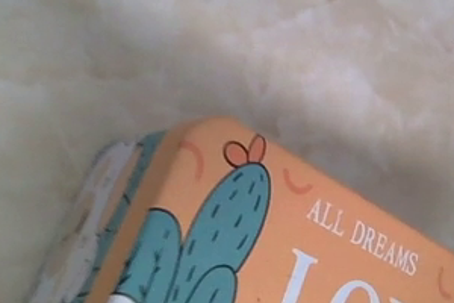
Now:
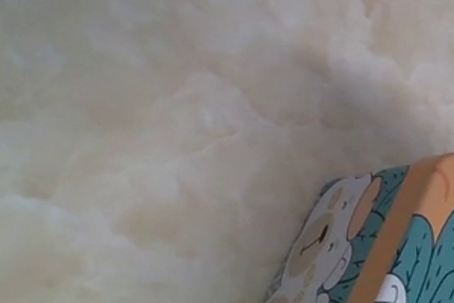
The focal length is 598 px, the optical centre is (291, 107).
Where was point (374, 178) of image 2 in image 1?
[137, 146]
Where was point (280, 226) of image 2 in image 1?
[40, 211]
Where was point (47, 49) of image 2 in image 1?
out of view
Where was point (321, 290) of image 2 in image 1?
out of view
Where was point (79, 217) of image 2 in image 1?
out of view
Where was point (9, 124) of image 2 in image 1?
out of view
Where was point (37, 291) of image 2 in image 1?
out of view
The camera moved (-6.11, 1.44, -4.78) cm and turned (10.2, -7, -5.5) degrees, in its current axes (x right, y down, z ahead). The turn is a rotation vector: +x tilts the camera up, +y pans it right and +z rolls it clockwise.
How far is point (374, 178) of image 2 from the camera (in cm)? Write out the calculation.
Same point in image 1: (137, 146)
Lens distortion: small
Corrected for the turn = (137, 146) rotated by (-10.2, 7, 5.5) degrees = (202, 241)
Parallax in x = 202 - 374 = -172 px
Pixels from centre = 202 - 291 = -89 px
Depth = (focal length * move right - pixels from centre * move ahead) / parallax = (598 * (-6.11) - (-89) * (-4.78)) / (-172) = (-3653.78 - 425.42) / (-172) = -4079.2 / (-172) = 23.7 cm
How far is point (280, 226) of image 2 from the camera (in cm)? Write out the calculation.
Same point in image 1: (40, 211)
Lens distortion: small
Corrected for the turn = (40, 211) rotated by (-10.2, 7, 5.5) degrees = (100, 296)
Parallax in x = 100 - 280 = -180 px
Pixels from centre = 100 - 291 = -191 px
Depth = (focal length * move right - pixels from centre * move ahead) / parallax = (598 * (-6.11) - (-191) * (-4.78)) / (-180) = (-3653.78 - 912.98) / (-180) = -4566.76 / (-180) = 25.4 cm
